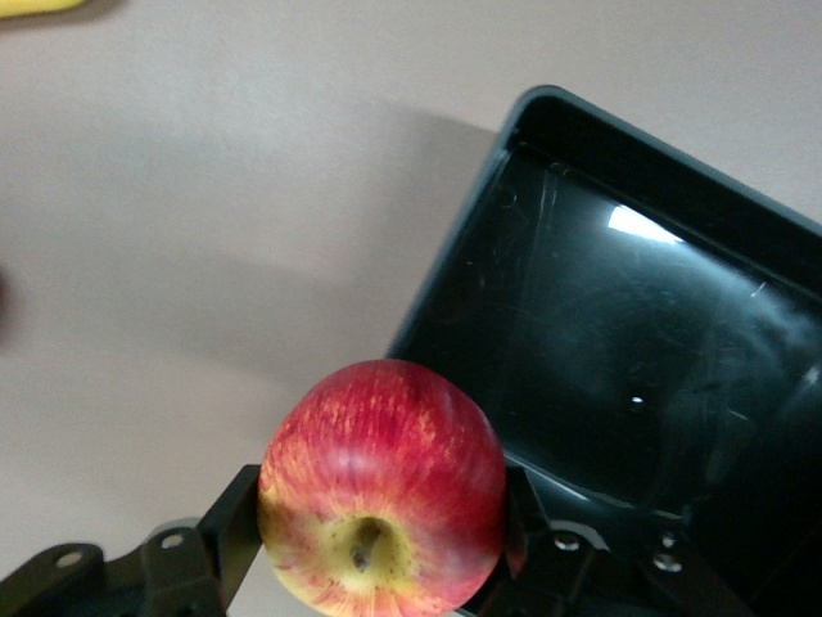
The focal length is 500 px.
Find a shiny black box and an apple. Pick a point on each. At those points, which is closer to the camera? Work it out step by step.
Shiny black box: pixel (668, 386), depth ~ 31.9 cm
Apple: pixel (382, 486), depth ~ 12.3 cm
Comparison: 12.3 < 31.9
Answer: apple
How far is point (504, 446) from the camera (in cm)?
34.1
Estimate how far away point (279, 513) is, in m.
0.13
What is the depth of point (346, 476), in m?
0.12
